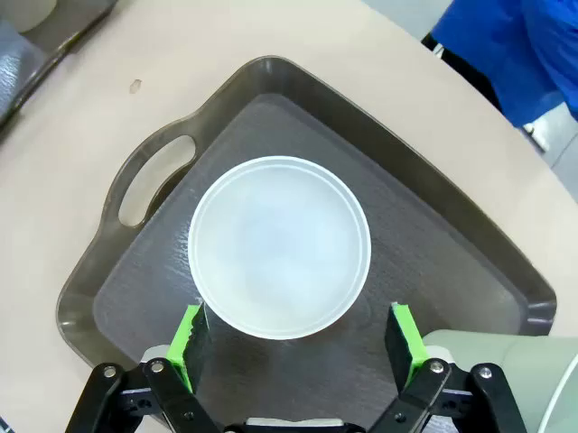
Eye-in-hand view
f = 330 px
How wide is the white bowl at pixel [279, 245], so I know how far to open the claw in m? Round it.
It's about 0.11 m across.
What's the distance to the mat at pixel [442, 262] from the camera position in m? Round it.
Around 0.27 m.
How far apart are the white bowl at pixel [279, 245] and the mat at pixel [442, 262] in real space, point to point in m? Round it.
I get 0.15 m.
